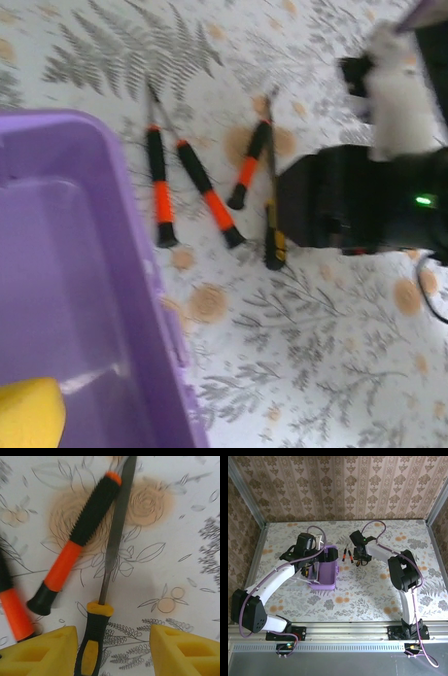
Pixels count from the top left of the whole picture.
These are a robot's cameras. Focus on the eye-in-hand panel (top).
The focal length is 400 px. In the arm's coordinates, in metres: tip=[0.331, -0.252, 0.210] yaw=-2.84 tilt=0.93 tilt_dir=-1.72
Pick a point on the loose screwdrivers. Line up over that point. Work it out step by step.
Loose screwdrivers: pixel (205, 195)
Where the gripper would land: (108, 395)
Offset right in the picture ≈ 0.056 m
Offset up in the picture ≈ 0.148 m
Picture right, in the arm's axes = (cos(yaw), sin(yaw)) = (cos(-2.84), sin(-2.84)) = (-0.955, -0.297)
Picture up, in the arm's axes = (-sin(yaw), cos(yaw)) = (0.297, -0.955)
Move = offset right × picture right + offset up × picture up = 0.056 × (-0.955, -0.297) + 0.148 × (0.297, -0.955) = (-0.010, -0.158) m
Goal = tip + move = (0.331, -0.252) + (-0.010, -0.158) = (0.321, -0.410) m
Distance to move = √((-0.010)² + (-0.158)²) = 0.158 m
Already lined up (within 0.02 m)? 0.158 ≥ 0.02, so no
